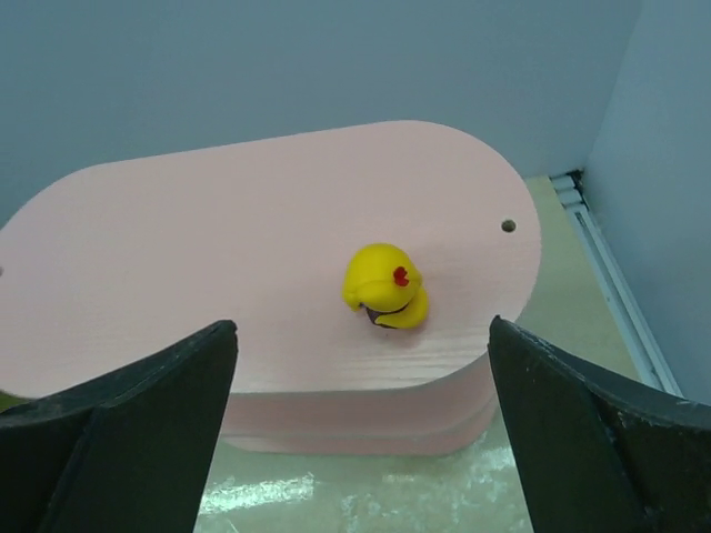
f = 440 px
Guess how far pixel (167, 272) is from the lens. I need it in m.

roughly 0.288 metres

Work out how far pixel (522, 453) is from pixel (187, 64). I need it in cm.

roughly 49.3 centimetres

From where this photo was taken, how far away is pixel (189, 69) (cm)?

roughly 46.3 centimetres

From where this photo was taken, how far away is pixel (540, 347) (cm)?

roughly 11.1 centimetres

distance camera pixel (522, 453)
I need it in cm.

roughly 11.6 centimetres

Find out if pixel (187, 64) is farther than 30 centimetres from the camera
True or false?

true

